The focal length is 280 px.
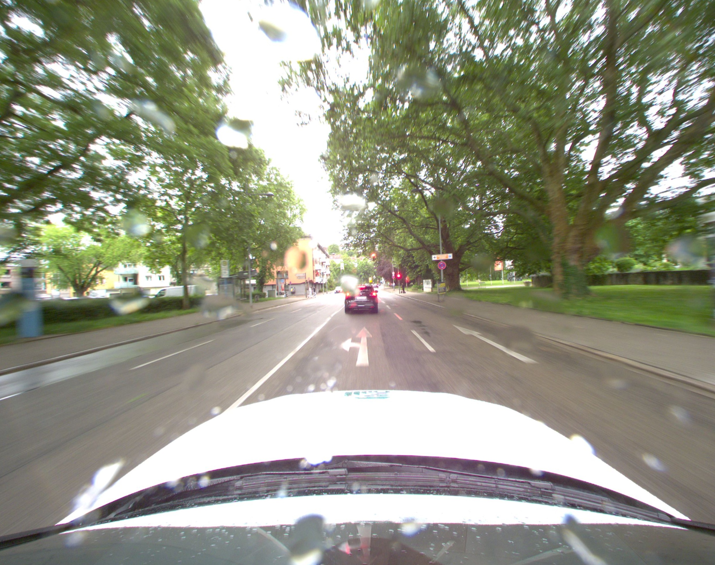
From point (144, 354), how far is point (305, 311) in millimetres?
10691

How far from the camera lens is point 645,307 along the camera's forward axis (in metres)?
9.83

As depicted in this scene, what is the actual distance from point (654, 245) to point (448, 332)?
1719 centimetres

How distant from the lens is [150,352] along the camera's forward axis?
7681mm

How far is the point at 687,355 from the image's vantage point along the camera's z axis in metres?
5.01

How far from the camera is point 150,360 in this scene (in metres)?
6.72

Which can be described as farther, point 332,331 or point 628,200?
point 628,200

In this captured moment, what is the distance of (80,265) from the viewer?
39.4 meters

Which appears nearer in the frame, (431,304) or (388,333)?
(388,333)

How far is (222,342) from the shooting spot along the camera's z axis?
8479 millimetres

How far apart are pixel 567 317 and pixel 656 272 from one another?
2471 cm

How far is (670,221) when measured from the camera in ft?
55.6

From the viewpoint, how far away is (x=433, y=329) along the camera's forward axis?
9478 millimetres

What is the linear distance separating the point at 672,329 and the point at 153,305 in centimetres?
2530

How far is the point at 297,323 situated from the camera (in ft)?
39.2

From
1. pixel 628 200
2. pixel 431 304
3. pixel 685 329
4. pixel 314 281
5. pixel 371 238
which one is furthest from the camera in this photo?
pixel 314 281

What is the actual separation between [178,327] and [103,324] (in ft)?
11.5

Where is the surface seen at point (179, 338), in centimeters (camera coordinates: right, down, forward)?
(-632, 196, 1010)

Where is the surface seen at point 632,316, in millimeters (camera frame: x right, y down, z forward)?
(8504, 1049, 8498)

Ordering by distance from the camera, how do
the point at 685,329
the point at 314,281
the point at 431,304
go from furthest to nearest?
the point at 314,281, the point at 431,304, the point at 685,329

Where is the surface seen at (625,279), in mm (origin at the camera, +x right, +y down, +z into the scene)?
(27072, -286, 27799)

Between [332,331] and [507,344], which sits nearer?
[507,344]

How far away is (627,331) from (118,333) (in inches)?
662
